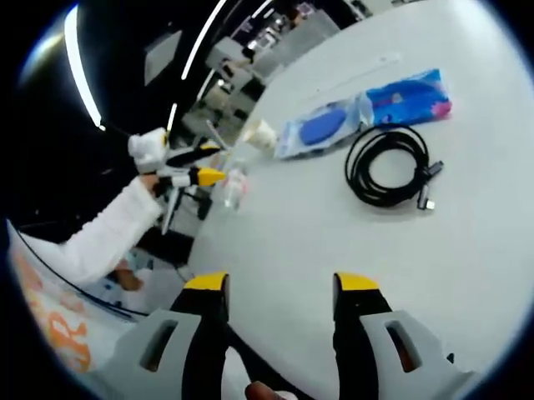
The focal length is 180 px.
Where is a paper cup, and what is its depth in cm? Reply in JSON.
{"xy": [260, 135], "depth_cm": 37.2}
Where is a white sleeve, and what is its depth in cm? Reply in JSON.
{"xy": [128, 217], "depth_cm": 26.0}
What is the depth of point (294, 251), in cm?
24.2
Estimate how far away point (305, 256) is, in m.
0.223
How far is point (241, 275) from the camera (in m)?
0.311
